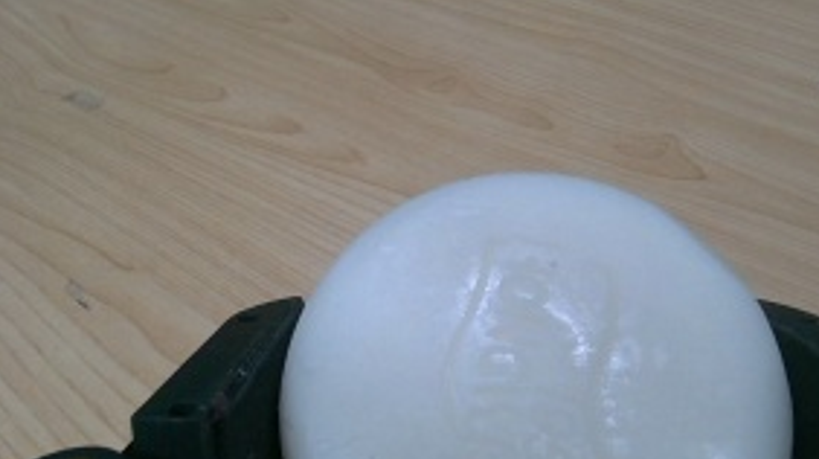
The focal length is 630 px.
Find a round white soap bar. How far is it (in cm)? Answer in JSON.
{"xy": [538, 413], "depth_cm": 7.0}
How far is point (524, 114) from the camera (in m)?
0.279
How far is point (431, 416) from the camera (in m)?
0.071
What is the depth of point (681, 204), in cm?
24.4
